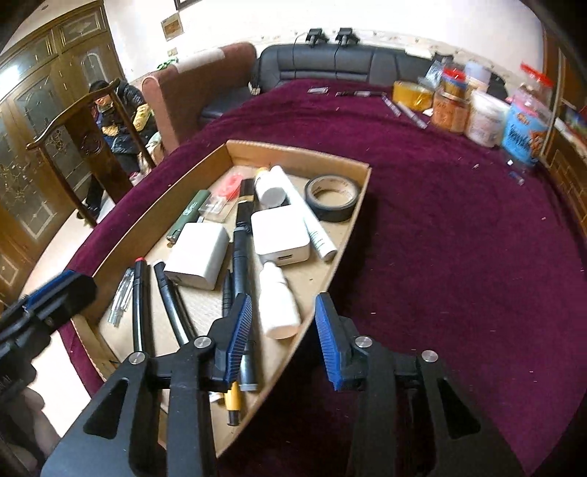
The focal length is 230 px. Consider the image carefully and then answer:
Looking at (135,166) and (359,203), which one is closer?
(359,203)

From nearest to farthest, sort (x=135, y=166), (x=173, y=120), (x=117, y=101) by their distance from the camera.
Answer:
(x=117, y=101) < (x=173, y=120) < (x=135, y=166)

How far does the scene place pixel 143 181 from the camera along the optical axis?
1.065ft

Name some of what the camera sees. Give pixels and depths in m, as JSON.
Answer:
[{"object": "shallow cardboard tray", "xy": [315, 278], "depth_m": 0.186}, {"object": "yellow tape roll", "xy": [411, 95], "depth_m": 0.384}, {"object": "black tape roll", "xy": [332, 196], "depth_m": 0.237}, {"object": "small white bottle", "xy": [276, 298], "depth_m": 0.154}]

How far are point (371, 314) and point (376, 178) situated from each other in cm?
17.4

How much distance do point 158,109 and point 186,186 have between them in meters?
1.170

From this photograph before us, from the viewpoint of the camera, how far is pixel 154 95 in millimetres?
916

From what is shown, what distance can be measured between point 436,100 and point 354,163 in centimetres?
32.0

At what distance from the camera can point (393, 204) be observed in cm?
22.8

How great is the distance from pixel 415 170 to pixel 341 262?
18.6 centimetres

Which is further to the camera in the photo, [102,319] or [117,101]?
[117,101]

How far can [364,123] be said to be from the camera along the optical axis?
1.165ft

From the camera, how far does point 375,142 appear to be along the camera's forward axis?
31.1 cm

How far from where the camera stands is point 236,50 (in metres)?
1.159

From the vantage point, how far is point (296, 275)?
19.0cm

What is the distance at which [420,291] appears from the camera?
16.3 centimetres

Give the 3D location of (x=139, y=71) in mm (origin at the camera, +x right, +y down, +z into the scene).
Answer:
(-1750, -2079, 1758)

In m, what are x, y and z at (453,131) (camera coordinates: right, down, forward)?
(0.347, -0.222, 0.319)
